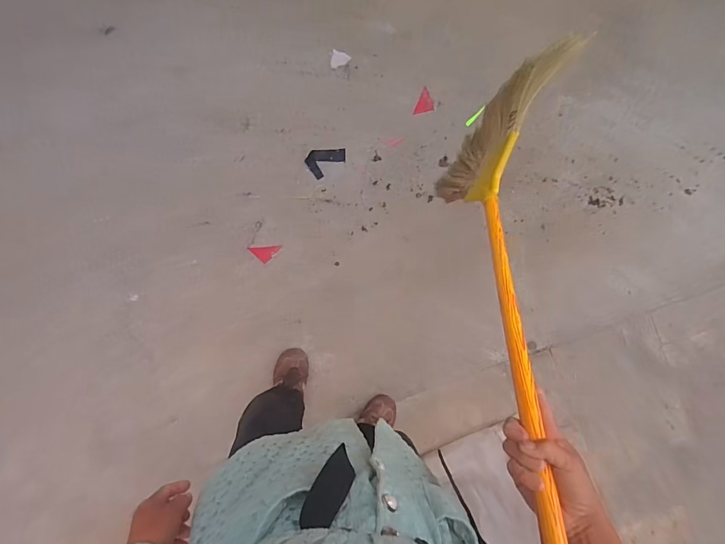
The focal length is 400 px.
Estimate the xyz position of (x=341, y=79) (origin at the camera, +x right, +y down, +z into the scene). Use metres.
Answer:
(-0.068, -0.608, 1.263)

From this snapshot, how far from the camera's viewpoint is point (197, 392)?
1129 mm

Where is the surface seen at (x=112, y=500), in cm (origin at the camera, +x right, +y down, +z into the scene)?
(-66.7, 60.9, 106.5)

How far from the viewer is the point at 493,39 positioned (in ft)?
4.358

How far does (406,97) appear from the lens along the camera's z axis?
4.233 ft

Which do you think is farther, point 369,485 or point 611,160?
point 611,160

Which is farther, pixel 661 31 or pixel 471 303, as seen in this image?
pixel 661 31

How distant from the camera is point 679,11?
125.6 centimetres

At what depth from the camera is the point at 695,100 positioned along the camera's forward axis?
131.6 centimetres

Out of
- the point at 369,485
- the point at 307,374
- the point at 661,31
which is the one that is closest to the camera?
the point at 369,485

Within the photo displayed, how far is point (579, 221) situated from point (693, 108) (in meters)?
0.541

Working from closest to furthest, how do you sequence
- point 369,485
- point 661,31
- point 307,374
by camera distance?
point 369,485 → point 307,374 → point 661,31

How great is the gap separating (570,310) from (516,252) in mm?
240

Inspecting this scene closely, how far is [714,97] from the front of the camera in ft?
4.260

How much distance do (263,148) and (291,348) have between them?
60.0 cm

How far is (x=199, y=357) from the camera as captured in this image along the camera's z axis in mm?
1144

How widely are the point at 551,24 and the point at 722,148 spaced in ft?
2.389

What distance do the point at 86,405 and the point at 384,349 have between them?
2.701 ft

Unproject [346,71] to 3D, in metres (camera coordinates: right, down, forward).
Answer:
(-0.052, -0.636, 1.267)

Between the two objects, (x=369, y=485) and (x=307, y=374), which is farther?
(x=307, y=374)

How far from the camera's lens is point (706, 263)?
1324 mm

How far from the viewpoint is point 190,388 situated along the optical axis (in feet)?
3.705

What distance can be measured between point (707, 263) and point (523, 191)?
668 millimetres
